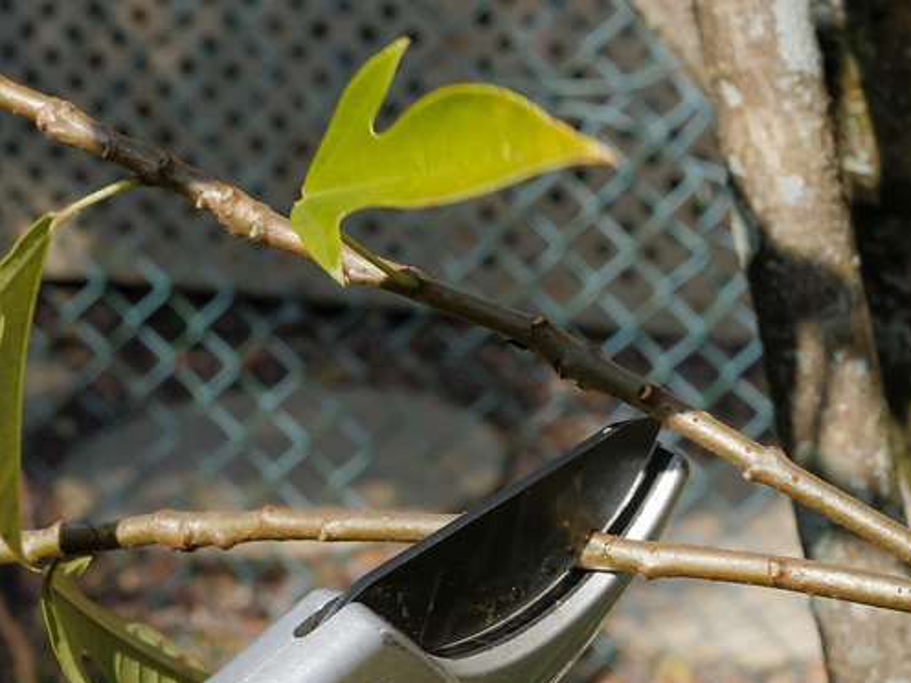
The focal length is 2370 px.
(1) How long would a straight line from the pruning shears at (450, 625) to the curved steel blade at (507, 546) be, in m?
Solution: about 0.017 m
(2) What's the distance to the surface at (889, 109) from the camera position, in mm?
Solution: about 525 mm
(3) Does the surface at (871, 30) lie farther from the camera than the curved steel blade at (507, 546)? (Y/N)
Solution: Y
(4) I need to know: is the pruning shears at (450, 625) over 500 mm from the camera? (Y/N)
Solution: N
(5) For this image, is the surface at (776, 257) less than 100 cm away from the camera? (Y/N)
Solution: Y
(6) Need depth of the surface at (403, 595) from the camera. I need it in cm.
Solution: about 38.2 cm
